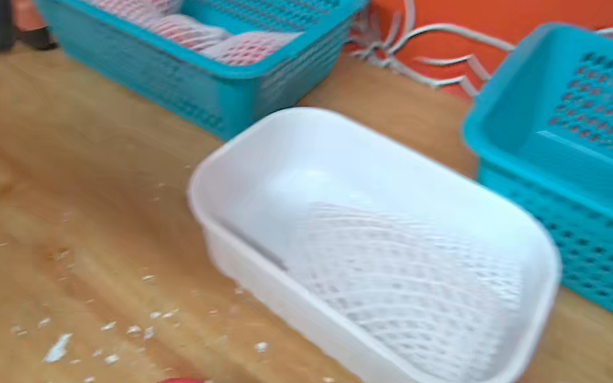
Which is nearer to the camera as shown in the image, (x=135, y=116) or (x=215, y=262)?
(x=215, y=262)

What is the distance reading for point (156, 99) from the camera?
486 mm

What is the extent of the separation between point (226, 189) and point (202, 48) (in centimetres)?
15.1

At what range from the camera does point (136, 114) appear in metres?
0.490

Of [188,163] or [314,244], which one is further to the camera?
[188,163]

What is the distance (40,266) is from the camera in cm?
34.2

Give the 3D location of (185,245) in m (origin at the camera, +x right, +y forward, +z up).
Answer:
(-0.103, 0.370, -0.042)

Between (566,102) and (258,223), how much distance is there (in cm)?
36.2

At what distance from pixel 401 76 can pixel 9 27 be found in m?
0.526

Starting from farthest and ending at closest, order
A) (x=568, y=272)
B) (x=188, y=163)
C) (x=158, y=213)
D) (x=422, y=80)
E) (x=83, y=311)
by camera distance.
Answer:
1. (x=422, y=80)
2. (x=188, y=163)
3. (x=158, y=213)
4. (x=568, y=272)
5. (x=83, y=311)

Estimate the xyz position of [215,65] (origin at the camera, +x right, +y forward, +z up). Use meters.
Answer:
(-0.080, 0.380, 0.100)

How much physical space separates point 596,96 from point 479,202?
0.239 metres

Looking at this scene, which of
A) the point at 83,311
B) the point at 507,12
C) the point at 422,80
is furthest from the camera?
the point at 422,80

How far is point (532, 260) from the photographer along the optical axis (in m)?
0.316

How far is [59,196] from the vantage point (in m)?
0.395

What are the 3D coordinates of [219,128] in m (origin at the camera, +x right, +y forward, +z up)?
(-0.091, 0.453, 0.060)

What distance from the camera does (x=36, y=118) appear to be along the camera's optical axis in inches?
18.56

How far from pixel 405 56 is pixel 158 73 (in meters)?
0.343

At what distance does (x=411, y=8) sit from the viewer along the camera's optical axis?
587 mm

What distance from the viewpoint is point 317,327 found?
28.7 centimetres

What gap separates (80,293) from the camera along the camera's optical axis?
0.329 metres

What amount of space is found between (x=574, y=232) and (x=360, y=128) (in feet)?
0.589
